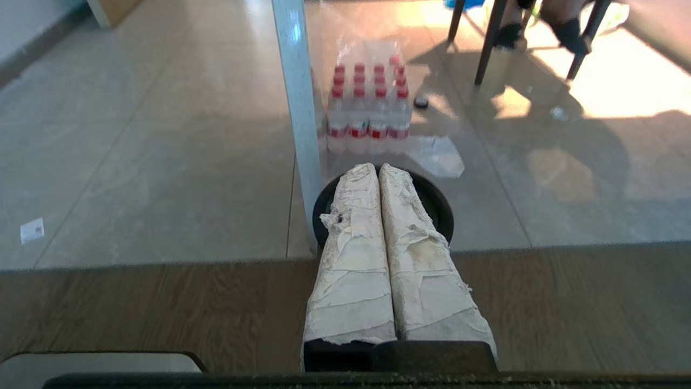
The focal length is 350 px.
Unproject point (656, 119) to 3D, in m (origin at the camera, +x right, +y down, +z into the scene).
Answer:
(1.140, -0.279, 1.270)

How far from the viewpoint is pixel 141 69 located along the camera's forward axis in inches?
60.16

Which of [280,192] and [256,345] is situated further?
[280,192]

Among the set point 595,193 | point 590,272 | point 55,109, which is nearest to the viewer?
point 590,272

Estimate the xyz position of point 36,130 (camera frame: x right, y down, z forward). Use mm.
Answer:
(-1099, -231, 1232)

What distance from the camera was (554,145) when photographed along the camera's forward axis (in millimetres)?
1159

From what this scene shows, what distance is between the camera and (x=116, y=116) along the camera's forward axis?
1.28 metres

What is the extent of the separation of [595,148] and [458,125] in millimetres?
448

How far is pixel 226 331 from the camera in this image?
2.439ft

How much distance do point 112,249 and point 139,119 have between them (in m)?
0.59

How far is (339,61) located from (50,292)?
99.8 cm

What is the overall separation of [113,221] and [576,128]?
4.945 feet

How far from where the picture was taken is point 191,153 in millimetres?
1138

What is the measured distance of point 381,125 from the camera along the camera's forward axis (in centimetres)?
105.9

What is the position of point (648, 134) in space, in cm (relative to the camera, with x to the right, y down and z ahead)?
(106.1, -21.6, 121.4)

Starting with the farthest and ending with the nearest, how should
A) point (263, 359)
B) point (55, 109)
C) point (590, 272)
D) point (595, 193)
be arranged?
point (55, 109), point (595, 193), point (590, 272), point (263, 359)

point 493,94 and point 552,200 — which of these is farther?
point 493,94

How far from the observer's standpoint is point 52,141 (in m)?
1.19

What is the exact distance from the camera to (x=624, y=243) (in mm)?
898

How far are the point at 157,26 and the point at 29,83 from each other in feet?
2.21

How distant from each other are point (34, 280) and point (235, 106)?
0.80m

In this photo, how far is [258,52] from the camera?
5.365 ft

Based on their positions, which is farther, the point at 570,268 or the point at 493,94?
the point at 493,94
